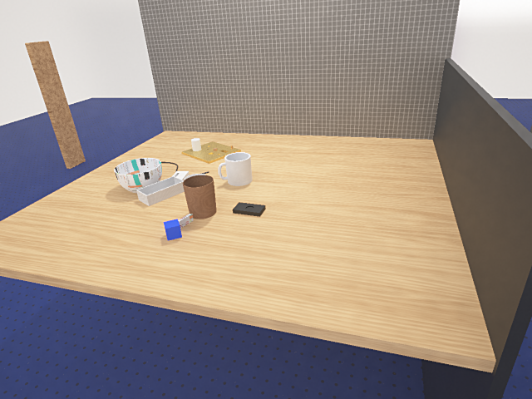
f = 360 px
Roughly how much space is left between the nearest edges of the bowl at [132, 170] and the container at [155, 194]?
1.0 centimetres

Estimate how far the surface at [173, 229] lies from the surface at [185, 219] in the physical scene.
7.3 centimetres

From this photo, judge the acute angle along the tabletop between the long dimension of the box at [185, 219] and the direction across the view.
52°

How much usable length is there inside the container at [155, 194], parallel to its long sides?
13.2 centimetres

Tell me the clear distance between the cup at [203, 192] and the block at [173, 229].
6.6 centimetres

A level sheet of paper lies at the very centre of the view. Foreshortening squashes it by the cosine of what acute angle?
63°

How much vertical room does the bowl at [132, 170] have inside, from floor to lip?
7.7 centimetres

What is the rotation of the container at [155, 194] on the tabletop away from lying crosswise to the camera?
45°

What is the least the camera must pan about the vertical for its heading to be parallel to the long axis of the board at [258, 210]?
68°

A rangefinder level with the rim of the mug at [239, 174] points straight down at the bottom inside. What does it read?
8.3 centimetres

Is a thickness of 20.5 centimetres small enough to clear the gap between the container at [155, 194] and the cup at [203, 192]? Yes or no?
No

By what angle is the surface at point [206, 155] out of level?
0°

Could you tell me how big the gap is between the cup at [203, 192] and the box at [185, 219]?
0.9 centimetres

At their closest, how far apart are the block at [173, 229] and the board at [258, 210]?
15.8 centimetres

